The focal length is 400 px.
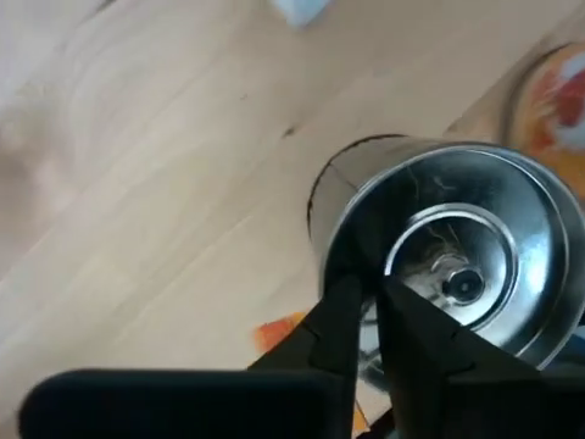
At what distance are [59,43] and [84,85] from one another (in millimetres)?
19

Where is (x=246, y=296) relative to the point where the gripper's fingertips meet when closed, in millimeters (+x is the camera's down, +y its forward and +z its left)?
(18, 90, 42)

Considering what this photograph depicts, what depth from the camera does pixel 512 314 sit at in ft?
0.35

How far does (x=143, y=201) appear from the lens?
187mm

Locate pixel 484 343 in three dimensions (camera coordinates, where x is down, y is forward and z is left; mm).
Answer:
(21, 64, -33)

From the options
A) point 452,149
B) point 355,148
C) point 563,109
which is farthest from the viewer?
point 355,148

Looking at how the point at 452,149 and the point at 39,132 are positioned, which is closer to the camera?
the point at 452,149

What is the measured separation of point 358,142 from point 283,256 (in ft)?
0.22

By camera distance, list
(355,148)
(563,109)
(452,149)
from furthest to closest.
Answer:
(355,148), (563,109), (452,149)

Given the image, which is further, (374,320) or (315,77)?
(315,77)

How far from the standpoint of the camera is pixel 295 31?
0.17 meters

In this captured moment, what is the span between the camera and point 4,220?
0.19 meters

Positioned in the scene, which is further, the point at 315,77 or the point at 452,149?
the point at 315,77

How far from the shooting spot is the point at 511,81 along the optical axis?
0.582ft

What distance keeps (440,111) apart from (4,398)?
0.831 ft

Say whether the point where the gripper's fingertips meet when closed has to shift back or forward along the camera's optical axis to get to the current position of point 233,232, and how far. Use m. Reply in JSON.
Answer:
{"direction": "forward", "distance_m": 0.083}

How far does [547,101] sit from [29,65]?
0.696 ft

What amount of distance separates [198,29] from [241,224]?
3.42 inches

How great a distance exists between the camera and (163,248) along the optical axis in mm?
192

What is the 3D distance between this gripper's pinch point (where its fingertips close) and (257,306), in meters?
0.10

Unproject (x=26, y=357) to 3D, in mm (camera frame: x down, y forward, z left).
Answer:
(67, 202, 128)

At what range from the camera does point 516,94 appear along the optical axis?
0.571ft

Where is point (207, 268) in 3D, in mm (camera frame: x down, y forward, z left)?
(24, 195, 40)

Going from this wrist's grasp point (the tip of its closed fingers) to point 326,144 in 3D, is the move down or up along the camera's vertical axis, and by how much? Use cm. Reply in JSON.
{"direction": "up", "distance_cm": 5.5}

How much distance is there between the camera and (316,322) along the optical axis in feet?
0.25

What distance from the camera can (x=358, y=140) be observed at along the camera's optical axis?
183 millimetres

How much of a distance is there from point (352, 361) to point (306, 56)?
145 mm
